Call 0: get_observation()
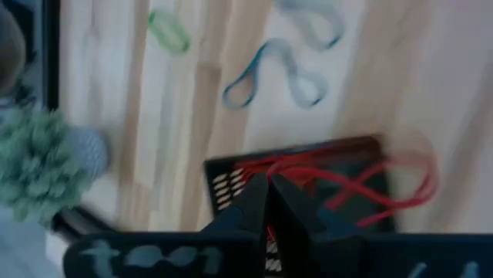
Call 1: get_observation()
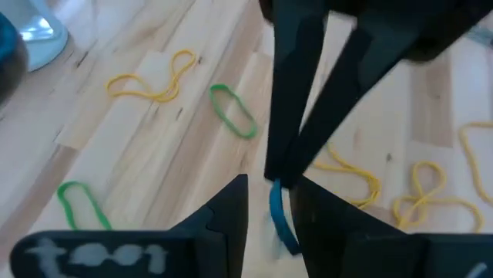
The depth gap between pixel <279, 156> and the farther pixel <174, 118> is 18.7 cm.
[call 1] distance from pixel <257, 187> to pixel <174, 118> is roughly 11.8 cm
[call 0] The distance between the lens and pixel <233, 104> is 27.9 cm.
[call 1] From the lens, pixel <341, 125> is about 25.2 cm away.
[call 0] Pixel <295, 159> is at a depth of 21.0 cm.
